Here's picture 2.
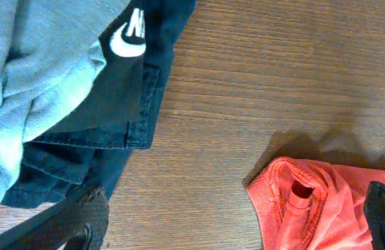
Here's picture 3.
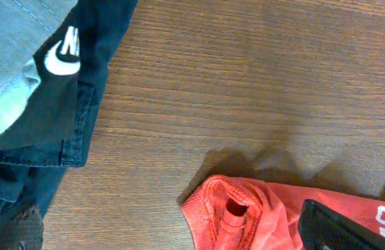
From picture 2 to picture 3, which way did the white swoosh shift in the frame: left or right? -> left
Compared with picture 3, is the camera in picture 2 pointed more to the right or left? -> left
